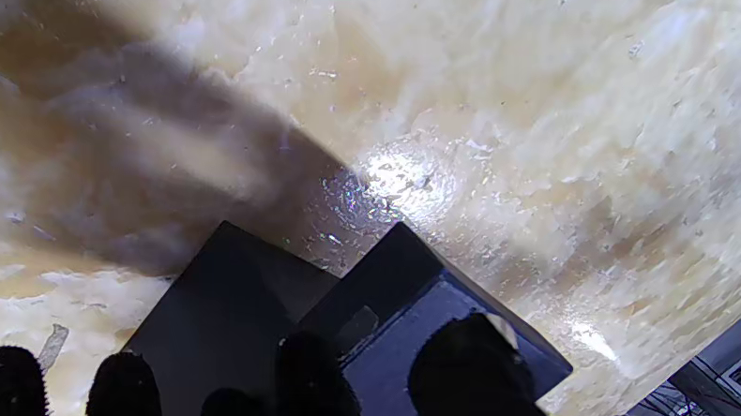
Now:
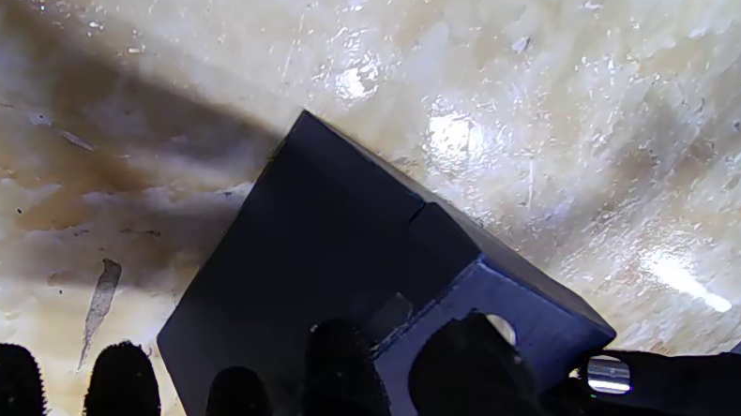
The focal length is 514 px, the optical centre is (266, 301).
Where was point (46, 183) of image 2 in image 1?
[12, 263]
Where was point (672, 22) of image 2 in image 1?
[549, 171]
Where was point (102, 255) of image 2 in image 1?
[53, 320]
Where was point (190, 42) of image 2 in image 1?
[147, 168]
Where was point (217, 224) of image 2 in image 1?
[156, 301]
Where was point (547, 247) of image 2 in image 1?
hidden
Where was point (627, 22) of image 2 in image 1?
[511, 169]
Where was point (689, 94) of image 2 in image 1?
[567, 222]
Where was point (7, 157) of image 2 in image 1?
out of view
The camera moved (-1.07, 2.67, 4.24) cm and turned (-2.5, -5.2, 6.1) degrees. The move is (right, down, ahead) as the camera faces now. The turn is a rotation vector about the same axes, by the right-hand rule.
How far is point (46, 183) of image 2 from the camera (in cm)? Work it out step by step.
Match in image 1: (12, 263)
Lens distortion: small
Without the rotation = (12, 263) rotated by (2.5, 5.2, -6.1) degrees = (63, 266)
Shift in y = 266 - 183 = 83 px
Pixels from centre = 266 - 301 = -35 px
Depth = (focal length * move down - pixels from centre * move ahead) / shift = (514 * 2.67 - (-35) * 4.24) / 83 = (1372.38 - (-148.4)) / 83 = 1520.78 / 83 = 18.3 cm
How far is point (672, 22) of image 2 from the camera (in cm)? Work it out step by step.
Match in image 1: (549, 171)
Lens distortion: small
Without the rotation = (549, 171) rotated by (2.5, 5.2, -6.1) degrees = (599, 105)
Shift in y = 105 - 22 = 83 px
Pixels from centre = 105 - 301 = -196 px
Depth = (focal length * move down - pixels from centre * move ahead) / shift = (514 * 2.67 - (-196) * 4.24) / 83 = (1372.38 - (-831.04)) / 83 = 2203.42 / 83 = 26.5 cm
